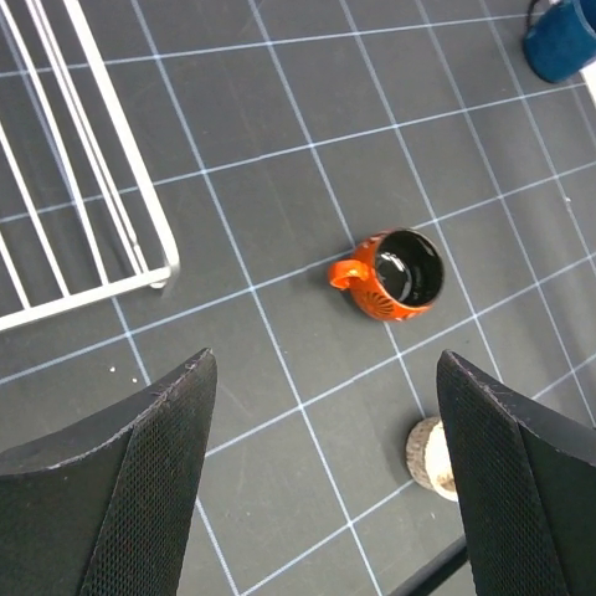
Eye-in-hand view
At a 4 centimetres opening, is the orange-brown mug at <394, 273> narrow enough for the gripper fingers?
No.
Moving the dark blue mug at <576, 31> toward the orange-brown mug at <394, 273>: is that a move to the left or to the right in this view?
Left.
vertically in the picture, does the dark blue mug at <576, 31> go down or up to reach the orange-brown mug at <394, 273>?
Down.
